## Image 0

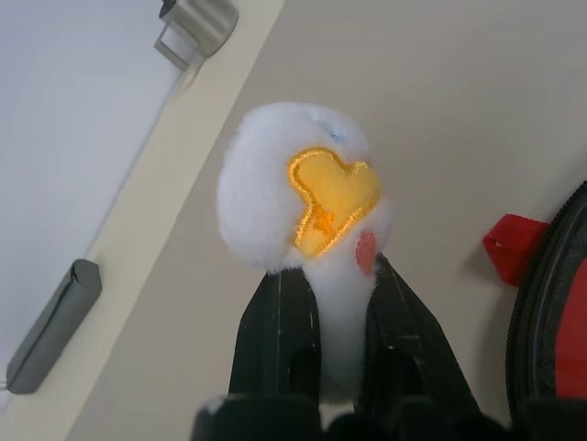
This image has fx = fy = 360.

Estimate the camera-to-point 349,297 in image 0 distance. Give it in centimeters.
6.9 centimeters

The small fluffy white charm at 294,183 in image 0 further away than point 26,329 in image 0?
No

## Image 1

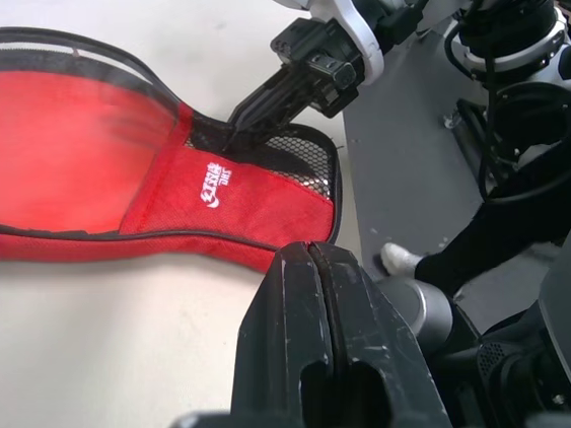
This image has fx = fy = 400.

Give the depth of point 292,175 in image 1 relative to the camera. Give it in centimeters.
27.6 centimeters

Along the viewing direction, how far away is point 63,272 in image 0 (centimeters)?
51.5 centimeters

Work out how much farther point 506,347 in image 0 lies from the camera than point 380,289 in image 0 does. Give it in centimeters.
5.3 centimeters

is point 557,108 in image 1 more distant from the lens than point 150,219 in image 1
Yes

